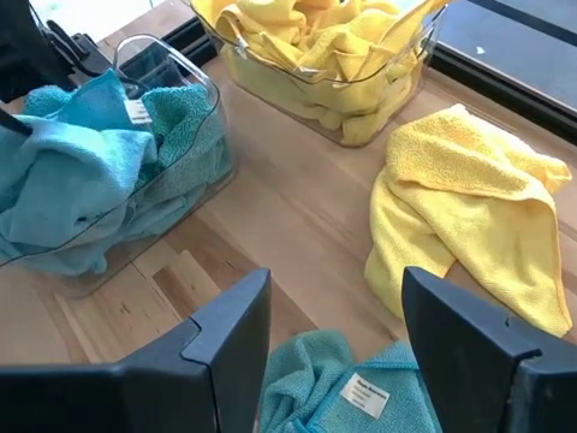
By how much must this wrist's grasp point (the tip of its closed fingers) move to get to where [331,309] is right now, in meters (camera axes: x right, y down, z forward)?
(0.023, 0.066, 0.243)

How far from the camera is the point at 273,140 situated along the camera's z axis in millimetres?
462

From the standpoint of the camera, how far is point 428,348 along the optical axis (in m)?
0.087

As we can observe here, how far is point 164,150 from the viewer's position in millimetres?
369

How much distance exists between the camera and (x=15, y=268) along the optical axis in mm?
438

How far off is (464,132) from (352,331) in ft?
0.751

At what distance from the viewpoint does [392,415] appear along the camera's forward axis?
282 mm

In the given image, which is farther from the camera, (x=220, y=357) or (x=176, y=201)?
(x=176, y=201)

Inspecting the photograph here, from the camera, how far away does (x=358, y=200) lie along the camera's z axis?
40.2 cm

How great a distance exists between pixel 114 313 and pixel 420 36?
15.75 inches

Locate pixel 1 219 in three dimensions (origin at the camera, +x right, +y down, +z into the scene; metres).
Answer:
(-0.231, 0.002, 0.323)

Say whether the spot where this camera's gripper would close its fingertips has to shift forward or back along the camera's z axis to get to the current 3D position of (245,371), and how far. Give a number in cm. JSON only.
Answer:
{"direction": "back", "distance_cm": 3.2}

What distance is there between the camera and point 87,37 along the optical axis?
0.595m

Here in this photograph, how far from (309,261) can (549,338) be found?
31.6 centimetres

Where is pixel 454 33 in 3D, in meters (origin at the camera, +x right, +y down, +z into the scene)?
(0.755, -0.830, 1.719)

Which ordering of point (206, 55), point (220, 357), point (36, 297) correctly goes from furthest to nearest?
point (206, 55), point (36, 297), point (220, 357)

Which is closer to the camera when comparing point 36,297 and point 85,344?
point 85,344

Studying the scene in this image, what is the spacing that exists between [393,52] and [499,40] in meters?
1.662

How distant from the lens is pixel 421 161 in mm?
380

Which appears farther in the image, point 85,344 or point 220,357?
point 85,344

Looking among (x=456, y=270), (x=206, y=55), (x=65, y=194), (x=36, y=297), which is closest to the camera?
(x=65, y=194)

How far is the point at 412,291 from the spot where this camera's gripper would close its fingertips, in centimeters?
2.0

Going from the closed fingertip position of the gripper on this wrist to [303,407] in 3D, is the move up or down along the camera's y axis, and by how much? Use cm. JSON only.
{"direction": "down", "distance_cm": 12.6}

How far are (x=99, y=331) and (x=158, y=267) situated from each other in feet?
0.262

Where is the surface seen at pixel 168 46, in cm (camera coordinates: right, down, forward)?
(-15.5, -22.1, 51.2)

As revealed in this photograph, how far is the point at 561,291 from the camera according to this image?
0.314 m
